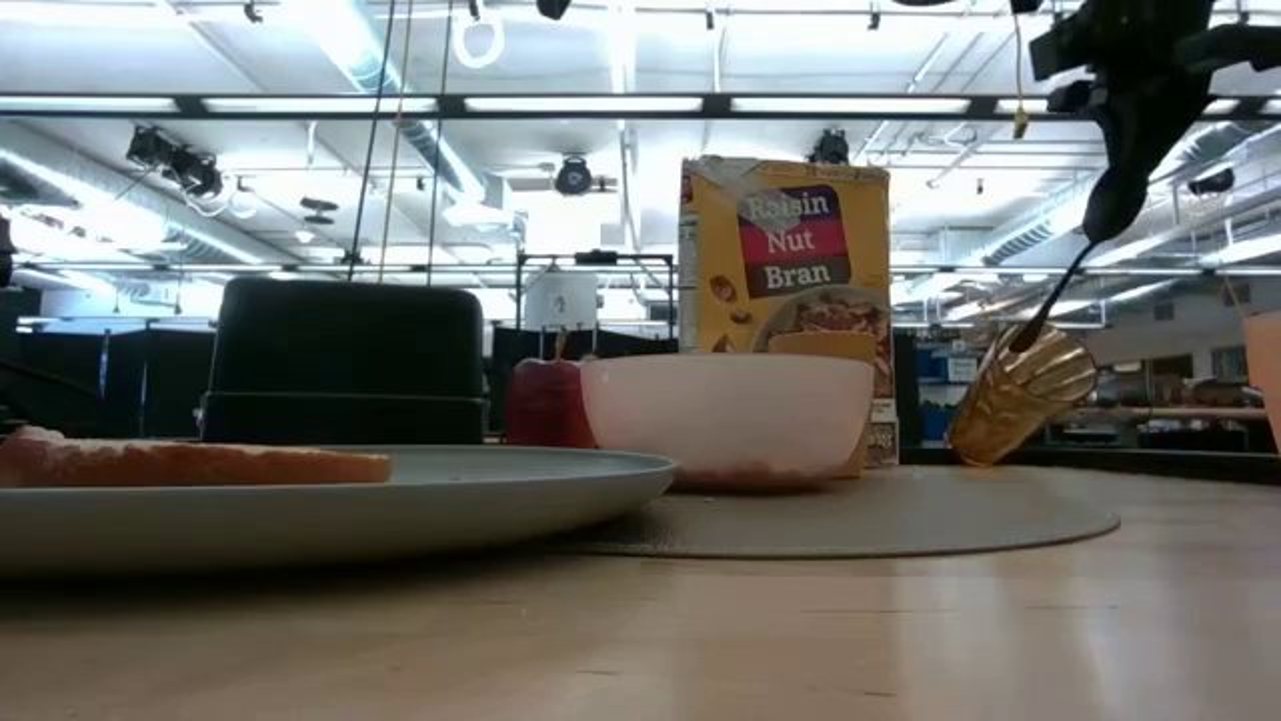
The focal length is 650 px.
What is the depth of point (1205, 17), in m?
0.458
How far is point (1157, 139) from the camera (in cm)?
48.3
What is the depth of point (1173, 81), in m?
0.454
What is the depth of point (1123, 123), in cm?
50.4
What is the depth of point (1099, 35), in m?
0.449
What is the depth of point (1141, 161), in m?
0.490
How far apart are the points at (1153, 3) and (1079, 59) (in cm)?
6.1
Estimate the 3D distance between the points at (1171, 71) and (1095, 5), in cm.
6.8
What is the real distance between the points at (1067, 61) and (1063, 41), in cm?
1.5
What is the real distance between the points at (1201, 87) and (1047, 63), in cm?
9.9
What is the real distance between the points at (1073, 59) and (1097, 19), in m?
0.028
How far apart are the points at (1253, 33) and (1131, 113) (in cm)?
8.4
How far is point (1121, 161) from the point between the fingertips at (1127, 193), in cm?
2.5
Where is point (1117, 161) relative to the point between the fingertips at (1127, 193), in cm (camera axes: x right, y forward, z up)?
-0.8, -0.1, 2.5
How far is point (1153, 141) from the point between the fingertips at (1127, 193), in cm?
4.0
